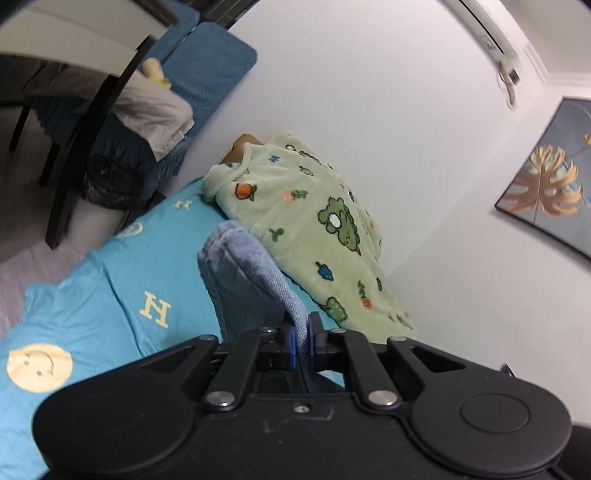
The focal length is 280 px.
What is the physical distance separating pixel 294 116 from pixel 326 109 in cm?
15.1

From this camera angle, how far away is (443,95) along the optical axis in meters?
1.118

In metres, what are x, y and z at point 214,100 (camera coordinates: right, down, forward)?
(-0.371, -0.643, 0.993)

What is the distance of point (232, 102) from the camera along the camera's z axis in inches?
42.06

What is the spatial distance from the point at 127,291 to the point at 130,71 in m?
0.516

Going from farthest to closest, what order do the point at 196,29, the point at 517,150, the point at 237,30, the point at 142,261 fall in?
the point at 517,150, the point at 237,30, the point at 196,29, the point at 142,261

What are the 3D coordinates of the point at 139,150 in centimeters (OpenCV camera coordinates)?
(-52.1, -32.8, 72.6)

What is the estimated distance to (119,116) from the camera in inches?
24.12

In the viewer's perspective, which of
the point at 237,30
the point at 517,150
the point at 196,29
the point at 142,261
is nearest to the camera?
the point at 142,261

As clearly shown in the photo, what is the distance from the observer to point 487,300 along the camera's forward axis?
892 mm

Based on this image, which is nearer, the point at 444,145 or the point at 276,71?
the point at 276,71

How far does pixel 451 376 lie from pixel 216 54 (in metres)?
1.269

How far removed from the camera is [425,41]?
98.4cm

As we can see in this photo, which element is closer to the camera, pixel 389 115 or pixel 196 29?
pixel 196 29

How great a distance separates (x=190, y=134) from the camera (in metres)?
1.005

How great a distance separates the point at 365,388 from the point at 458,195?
62.75 inches

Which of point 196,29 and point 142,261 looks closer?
point 142,261

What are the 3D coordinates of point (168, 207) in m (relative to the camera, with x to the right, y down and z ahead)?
(-0.295, -0.101, 0.551)

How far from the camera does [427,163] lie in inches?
49.97

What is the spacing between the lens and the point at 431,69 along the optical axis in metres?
1.056

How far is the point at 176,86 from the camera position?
898 millimetres

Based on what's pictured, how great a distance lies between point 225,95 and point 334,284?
2.975ft

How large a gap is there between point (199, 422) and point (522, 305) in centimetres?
107.3
